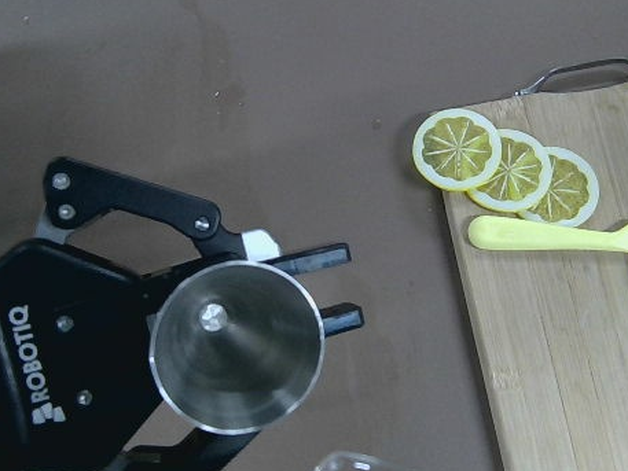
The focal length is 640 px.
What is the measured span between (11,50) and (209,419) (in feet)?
1.413

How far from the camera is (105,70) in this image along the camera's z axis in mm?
479

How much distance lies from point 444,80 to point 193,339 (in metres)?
0.342

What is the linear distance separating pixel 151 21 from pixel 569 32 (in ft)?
1.022

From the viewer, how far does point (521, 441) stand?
399 millimetres

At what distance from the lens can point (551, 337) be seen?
1.350 ft

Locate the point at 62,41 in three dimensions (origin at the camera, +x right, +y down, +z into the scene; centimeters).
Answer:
(-19.0, -14.6, 48.5)

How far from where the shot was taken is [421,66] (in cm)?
47.1

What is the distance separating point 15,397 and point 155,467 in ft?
0.150

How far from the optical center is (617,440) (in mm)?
396

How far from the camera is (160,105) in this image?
47.2cm

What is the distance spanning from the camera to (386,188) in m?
0.453

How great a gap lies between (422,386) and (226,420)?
0.951 ft

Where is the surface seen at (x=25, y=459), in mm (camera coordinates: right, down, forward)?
(-83, 64, 181)

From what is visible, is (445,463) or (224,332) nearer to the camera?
(224,332)

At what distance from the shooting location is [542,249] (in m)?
0.420

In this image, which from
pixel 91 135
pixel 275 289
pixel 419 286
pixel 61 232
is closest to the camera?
pixel 275 289

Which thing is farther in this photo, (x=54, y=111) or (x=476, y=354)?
(x=54, y=111)

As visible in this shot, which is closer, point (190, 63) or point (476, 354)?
point (476, 354)

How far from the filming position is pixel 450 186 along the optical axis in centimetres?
42.8

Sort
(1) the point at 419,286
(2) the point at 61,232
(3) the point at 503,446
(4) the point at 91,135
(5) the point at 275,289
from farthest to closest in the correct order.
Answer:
(4) the point at 91,135
(1) the point at 419,286
(3) the point at 503,446
(2) the point at 61,232
(5) the point at 275,289

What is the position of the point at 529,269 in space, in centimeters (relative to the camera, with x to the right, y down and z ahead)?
(14.3, 2.3, 42.2)

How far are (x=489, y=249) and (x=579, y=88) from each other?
0.464 ft
